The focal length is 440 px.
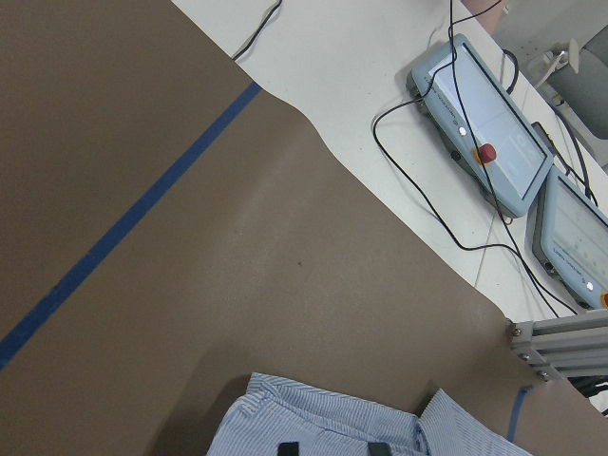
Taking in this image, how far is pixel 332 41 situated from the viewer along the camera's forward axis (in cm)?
64.6

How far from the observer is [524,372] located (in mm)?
465

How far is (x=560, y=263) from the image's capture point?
73.3 cm

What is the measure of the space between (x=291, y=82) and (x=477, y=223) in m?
0.36

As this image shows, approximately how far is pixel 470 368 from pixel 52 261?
1.211 feet

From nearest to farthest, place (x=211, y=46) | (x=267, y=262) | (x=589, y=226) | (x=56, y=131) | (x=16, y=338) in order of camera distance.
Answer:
(x=16, y=338) < (x=56, y=131) < (x=267, y=262) < (x=211, y=46) < (x=589, y=226)

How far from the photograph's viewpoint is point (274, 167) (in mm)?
375

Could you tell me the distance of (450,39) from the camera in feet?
2.54

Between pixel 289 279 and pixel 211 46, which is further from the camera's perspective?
pixel 211 46

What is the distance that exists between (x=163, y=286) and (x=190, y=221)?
0.168 ft

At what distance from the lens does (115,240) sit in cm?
28.6

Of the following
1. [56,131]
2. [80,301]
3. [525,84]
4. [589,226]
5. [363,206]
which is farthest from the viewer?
[525,84]

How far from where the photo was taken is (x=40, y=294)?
0.832 ft

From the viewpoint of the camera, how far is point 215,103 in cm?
36.4

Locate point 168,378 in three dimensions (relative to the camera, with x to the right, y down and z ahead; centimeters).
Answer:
(-8.5, 9.3, 27.7)

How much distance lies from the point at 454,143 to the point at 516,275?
0.23 meters

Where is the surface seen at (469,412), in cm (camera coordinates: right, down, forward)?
(15.2, 16.8, 40.6)

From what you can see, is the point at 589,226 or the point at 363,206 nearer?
the point at 363,206

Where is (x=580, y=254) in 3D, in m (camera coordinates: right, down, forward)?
(0.491, 0.042, 0.784)

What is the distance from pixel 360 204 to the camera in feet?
1.37

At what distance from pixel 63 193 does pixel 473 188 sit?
24.25 inches

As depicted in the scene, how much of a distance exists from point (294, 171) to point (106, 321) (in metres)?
0.20

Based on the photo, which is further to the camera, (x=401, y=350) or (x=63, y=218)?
(x=401, y=350)
